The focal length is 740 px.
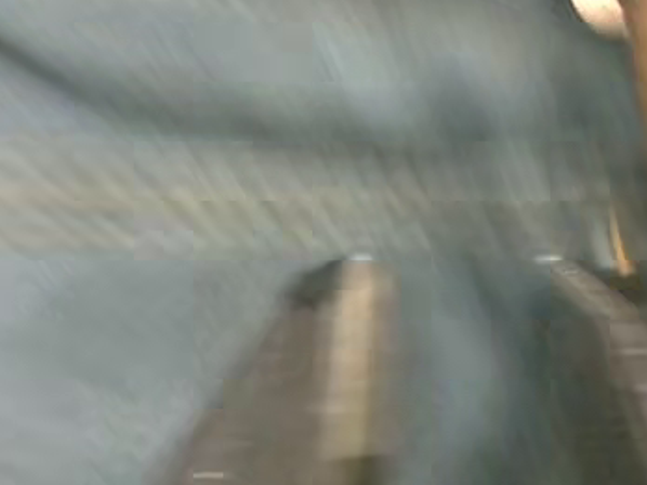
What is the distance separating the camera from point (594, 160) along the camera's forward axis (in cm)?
11.7

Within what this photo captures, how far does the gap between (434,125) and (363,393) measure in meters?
0.063

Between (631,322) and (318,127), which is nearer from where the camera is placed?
(631,322)

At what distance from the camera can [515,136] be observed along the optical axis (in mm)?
119

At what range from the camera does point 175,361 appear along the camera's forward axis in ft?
0.352

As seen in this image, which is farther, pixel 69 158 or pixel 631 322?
pixel 69 158

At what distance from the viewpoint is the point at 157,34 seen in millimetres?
120

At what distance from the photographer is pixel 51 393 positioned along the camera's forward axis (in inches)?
4.17

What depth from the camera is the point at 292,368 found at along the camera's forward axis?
7.3 cm

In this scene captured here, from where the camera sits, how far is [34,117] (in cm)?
11.7

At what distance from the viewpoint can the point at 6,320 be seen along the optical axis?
0.109 m

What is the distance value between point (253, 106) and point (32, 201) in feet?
0.116

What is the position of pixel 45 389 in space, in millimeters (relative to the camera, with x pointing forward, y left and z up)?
(106, 37, -20)

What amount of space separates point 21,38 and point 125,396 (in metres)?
0.058

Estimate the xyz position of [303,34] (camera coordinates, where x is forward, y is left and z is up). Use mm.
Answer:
(122, 3, 34)

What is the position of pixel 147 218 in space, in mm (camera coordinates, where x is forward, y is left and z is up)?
(113, 26, 4)

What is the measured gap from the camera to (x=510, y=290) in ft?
0.364

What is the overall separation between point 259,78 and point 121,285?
0.127ft

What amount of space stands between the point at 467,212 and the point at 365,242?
0.056 ft
